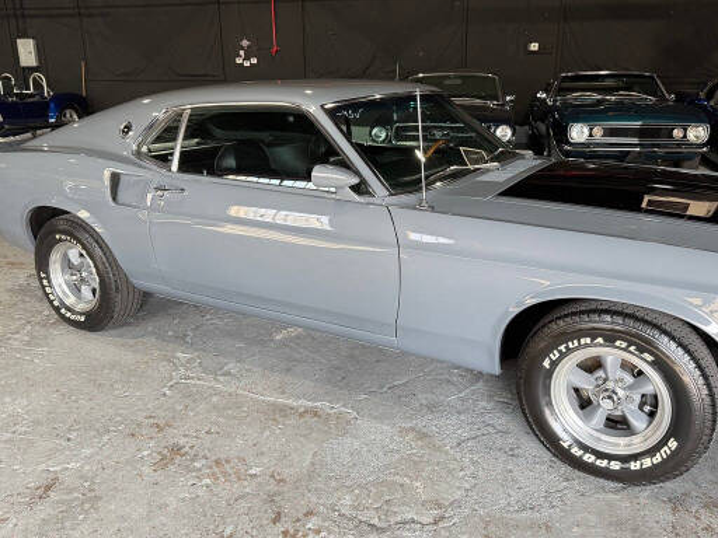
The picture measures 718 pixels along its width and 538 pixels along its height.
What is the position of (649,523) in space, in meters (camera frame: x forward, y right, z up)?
(2.07, 0.98, -0.86)

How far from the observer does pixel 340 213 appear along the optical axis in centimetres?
257

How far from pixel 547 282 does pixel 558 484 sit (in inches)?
29.9

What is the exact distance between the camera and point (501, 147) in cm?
340

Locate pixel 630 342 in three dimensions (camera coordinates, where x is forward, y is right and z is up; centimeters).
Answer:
(209, 93, -25)

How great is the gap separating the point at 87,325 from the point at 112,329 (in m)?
0.14

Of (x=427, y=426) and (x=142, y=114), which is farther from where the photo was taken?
(x=142, y=114)

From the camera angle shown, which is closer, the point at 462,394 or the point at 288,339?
the point at 462,394

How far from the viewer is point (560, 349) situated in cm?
223

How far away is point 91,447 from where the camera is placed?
2619 mm

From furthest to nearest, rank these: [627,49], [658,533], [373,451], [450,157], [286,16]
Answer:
[286,16] → [627,49] → [450,157] → [373,451] → [658,533]

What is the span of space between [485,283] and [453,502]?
79 centimetres

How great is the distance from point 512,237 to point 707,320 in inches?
27.4

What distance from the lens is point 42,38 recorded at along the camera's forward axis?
50.9 ft

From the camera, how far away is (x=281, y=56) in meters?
13.5

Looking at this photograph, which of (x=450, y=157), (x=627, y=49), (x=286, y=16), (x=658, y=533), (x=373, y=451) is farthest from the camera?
(x=286, y=16)

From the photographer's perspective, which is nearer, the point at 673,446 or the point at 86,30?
the point at 673,446

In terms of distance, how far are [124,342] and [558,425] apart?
2.41m

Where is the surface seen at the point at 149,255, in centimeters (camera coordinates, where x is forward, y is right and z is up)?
(320, -106, 7)

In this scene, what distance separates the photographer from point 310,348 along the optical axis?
3.44 metres

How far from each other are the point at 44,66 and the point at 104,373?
1524 cm

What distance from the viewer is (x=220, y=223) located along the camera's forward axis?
2881 millimetres

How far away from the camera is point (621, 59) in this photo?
442 inches
